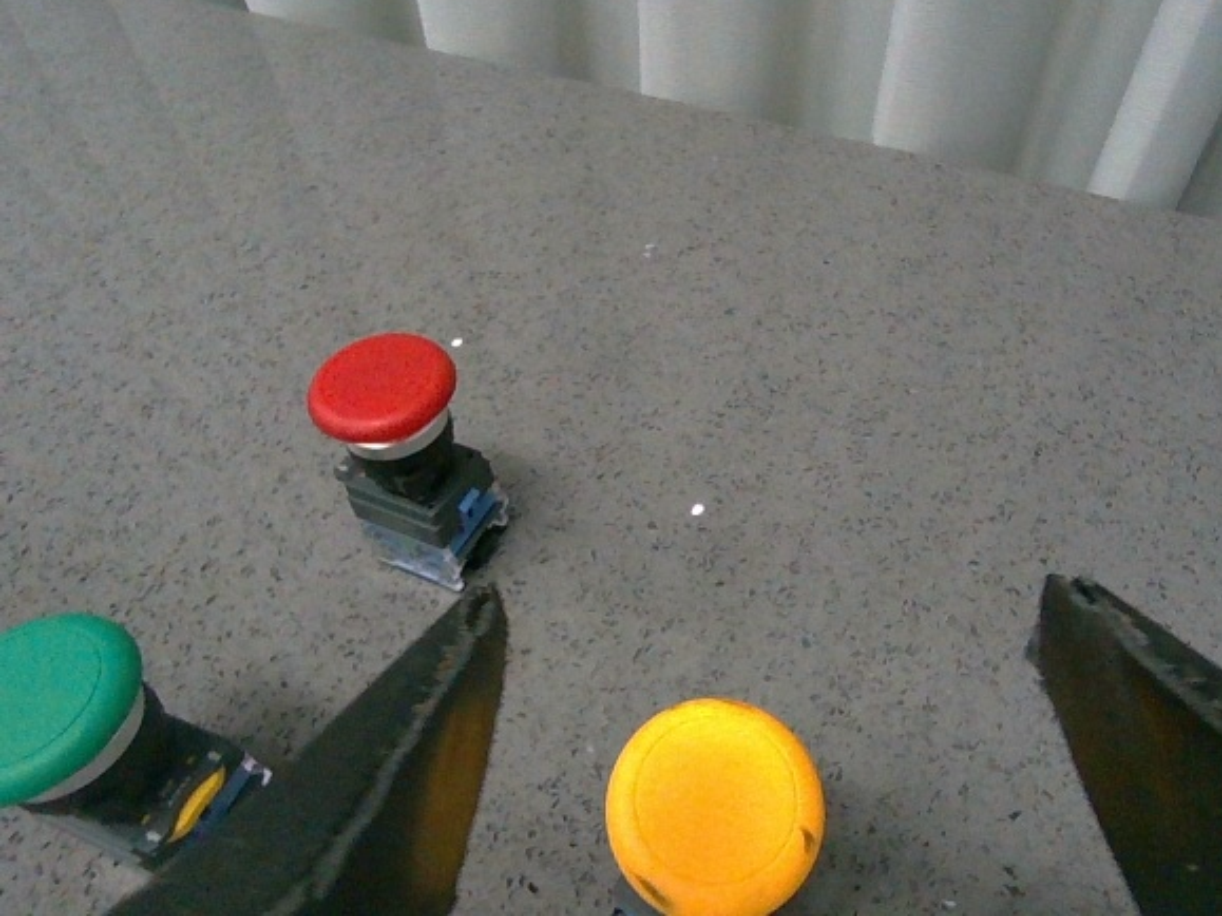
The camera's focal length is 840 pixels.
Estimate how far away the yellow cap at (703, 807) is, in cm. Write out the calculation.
Physical size ~ 3.8 cm
Edges: (606, 807), (826, 807)
Apparent size = 826 - 606 = 220 px
Distance = focal length * physical size / apparent size = 840 * 3.8 / 220 = 14.5 cm
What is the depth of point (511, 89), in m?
0.501
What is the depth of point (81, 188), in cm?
42.8
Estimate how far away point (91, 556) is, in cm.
27.2
